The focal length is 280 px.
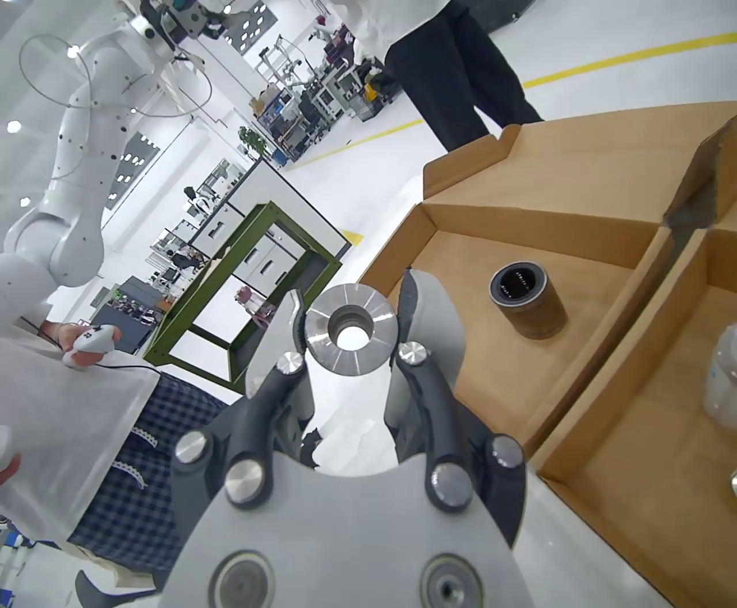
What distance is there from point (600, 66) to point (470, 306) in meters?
1.924

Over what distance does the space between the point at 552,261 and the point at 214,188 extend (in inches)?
241.99

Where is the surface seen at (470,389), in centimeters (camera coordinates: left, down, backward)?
(-12.4, 10.4, -29.8)

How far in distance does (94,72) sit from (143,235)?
600.4 cm

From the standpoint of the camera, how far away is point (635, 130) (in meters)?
0.320

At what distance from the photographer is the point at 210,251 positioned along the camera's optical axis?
5.755 ft

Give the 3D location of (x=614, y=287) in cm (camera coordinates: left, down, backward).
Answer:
(-24.6, -0.8, -24.6)

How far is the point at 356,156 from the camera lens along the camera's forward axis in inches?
136.97

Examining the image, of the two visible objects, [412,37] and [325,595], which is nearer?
[325,595]

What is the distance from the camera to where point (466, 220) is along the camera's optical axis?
0.392 m

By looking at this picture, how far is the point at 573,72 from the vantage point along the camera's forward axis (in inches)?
55.60

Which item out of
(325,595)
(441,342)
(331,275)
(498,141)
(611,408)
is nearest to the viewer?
(325,595)

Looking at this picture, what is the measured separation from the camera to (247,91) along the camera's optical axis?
16.538 feet

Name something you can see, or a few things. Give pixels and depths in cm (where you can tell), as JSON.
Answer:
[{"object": "dark cylindrical bearing", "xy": [528, 299], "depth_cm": 23.4}, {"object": "shiny metal ring", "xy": [351, 329]}]

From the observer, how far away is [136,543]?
17.92 inches

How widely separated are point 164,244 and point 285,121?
3.320 metres

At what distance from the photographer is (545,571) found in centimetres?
14.9

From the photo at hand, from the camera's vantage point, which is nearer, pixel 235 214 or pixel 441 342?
pixel 441 342
